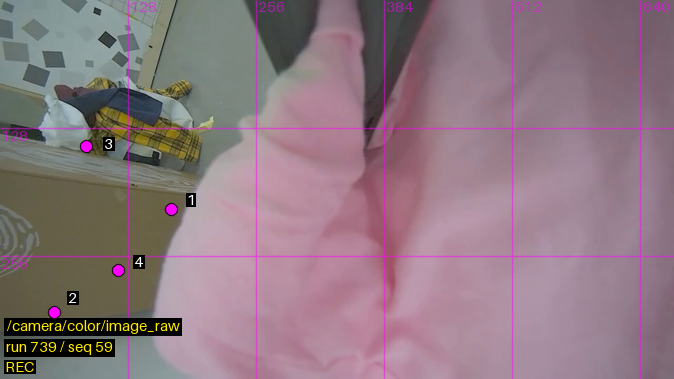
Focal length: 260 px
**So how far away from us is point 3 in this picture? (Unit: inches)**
30.5 inches

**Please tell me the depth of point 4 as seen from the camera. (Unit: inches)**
19.6 inches

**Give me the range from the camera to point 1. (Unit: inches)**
21.8 inches

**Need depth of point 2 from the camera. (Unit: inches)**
17.0 inches

